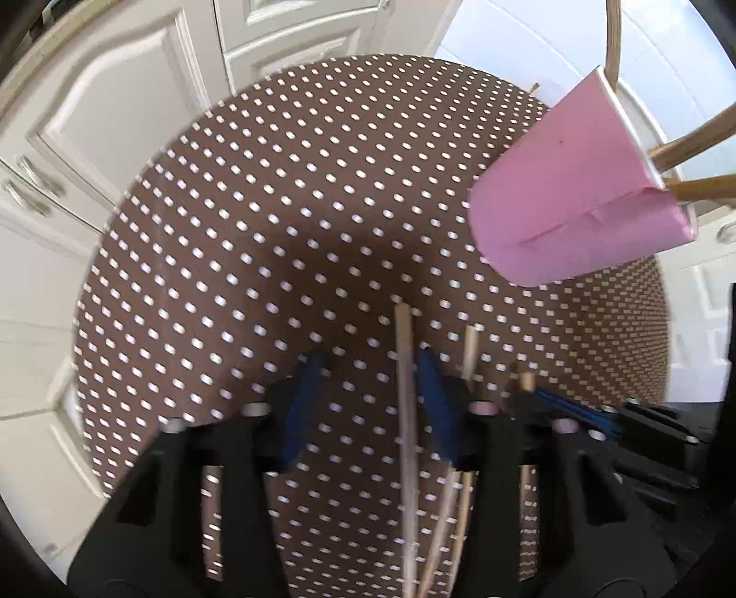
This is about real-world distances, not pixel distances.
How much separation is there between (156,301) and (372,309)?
111 millimetres

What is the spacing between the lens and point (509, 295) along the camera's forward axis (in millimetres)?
153

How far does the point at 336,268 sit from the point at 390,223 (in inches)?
1.46

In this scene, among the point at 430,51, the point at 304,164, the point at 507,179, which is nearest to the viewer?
the point at 507,179

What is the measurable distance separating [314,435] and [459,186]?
15.9 centimetres

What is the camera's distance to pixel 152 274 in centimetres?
11.5

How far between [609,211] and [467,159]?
0.111m

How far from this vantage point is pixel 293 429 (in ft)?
0.260

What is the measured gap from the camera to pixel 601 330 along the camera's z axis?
16.8 cm

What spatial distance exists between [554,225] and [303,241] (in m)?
0.116

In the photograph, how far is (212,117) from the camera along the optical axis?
0.447 ft

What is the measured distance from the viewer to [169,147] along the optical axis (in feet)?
0.418

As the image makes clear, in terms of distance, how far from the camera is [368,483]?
0.391 ft

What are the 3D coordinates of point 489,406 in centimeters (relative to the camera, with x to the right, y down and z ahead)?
(3.7, 3.7, 7.7)

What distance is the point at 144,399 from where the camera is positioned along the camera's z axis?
103 mm

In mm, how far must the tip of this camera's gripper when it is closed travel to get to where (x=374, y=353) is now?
4

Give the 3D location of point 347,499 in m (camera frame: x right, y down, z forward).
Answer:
(-0.012, 0.110, 0.115)

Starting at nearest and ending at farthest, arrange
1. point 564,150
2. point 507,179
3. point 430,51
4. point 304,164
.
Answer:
point 564,150, point 507,179, point 304,164, point 430,51

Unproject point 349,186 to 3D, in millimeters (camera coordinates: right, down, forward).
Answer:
(-11, -53, 145)

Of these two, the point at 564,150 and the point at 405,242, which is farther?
the point at 405,242

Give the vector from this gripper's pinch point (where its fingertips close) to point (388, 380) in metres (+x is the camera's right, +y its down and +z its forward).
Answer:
(0.009, 0.011, 0.000)

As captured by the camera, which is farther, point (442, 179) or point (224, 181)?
point (442, 179)

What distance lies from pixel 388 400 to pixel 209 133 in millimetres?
182

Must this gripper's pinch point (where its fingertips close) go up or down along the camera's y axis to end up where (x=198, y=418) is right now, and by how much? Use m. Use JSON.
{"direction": "down", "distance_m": 0.030}

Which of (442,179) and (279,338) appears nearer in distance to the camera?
(279,338)

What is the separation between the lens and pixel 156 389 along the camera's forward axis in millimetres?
106

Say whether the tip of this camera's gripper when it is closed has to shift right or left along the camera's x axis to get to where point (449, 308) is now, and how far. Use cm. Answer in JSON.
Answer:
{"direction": "right", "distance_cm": 4.1}
